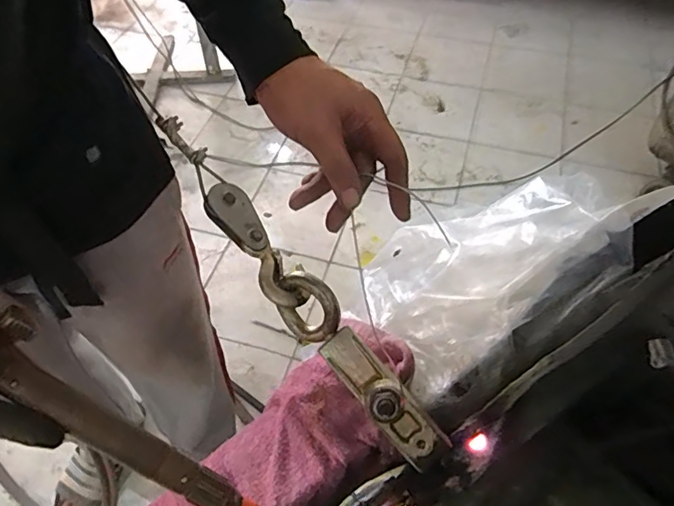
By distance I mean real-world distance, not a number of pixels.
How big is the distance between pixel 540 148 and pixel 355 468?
1.620 meters

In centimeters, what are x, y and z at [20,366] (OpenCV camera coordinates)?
(-21.9, 7.9, 34.7)

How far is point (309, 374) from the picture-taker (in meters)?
0.526

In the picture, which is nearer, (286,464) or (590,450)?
(286,464)

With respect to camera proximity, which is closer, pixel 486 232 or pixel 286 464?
pixel 286 464

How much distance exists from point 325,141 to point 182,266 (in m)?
0.318

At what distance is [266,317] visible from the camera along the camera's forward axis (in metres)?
1.381

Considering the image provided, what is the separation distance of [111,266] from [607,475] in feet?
2.155

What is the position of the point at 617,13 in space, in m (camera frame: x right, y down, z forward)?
(1.169, -0.997, 2.087)

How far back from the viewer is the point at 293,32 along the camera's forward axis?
378 millimetres

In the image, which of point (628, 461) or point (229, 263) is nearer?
point (628, 461)

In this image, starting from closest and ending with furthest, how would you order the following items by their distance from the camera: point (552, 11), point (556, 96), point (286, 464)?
point (286, 464) → point (556, 96) → point (552, 11)

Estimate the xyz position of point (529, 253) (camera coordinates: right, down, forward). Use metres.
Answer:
(0.198, 0.000, 0.517)

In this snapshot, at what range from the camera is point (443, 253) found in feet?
1.871

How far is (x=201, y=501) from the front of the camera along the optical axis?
0.362 meters

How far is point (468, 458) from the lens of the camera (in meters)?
0.451

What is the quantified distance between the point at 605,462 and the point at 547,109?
1.529 metres

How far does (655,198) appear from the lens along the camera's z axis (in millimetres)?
502

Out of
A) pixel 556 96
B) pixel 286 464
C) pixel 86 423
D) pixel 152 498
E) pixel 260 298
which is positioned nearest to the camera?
pixel 86 423

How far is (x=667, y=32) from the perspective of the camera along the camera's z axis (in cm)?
188.1

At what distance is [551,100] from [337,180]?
70.02 inches

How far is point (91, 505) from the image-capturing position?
1.050m

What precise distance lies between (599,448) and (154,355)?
605 millimetres
